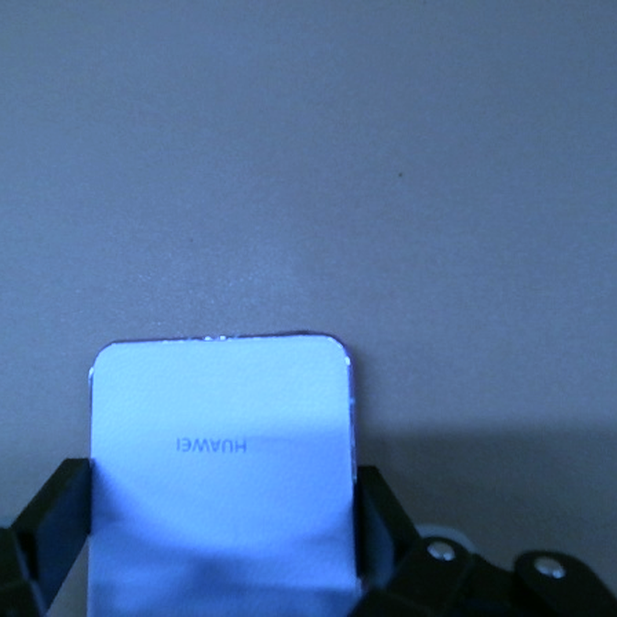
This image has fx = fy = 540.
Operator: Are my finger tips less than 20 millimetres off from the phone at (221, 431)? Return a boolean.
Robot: False
